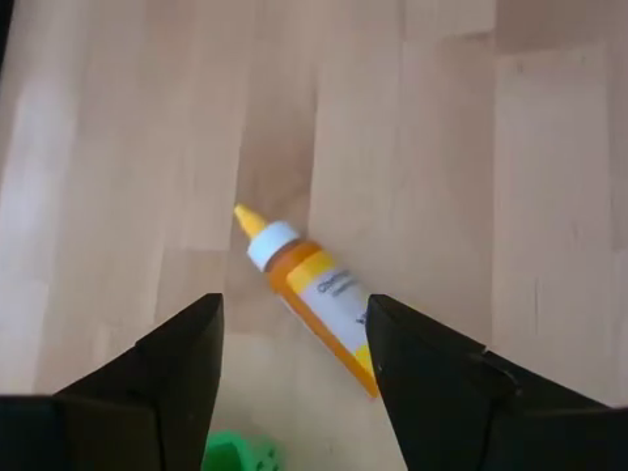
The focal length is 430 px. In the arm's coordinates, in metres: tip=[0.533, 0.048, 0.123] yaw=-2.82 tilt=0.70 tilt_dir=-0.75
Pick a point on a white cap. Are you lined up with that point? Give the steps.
White cap: pixel (279, 234)
Going straight down, the gripper lands at: (352, 328)
Error right in the image ≈ -0.034 m
Error up in the image ≈ 0.046 m
Image right, in the arm's axes = (cos(yaw), sin(yaw)) = (cos(-2.82), sin(-2.82)) = (-0.949, -0.316)
Image up, in the arm's axes = (-sin(yaw), cos(yaw)) = (0.316, -0.949)
Move = error right × image right + error up × image up = -0.034 × (-0.949, -0.316) + 0.046 × (0.316, -0.949) = (0.047, -0.033) m
Target = tip + move = (0.533, 0.048) + (0.047, -0.033) = (0.580, 0.015) m
Length of the move = √(0.047² + (-0.033)²) = 0.057 m
Lined up (within 0.02 m)? 0.057 ≥ 0.02, so no
